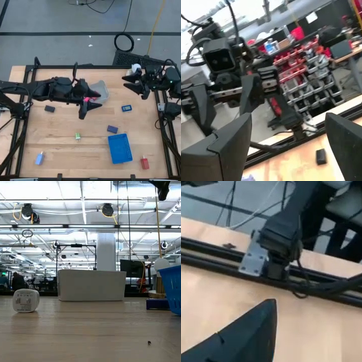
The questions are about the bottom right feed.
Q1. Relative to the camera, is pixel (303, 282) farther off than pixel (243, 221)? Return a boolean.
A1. False

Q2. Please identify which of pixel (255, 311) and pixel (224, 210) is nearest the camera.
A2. The closer one is pixel (255, 311).

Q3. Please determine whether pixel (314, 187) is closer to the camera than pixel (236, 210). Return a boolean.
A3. True

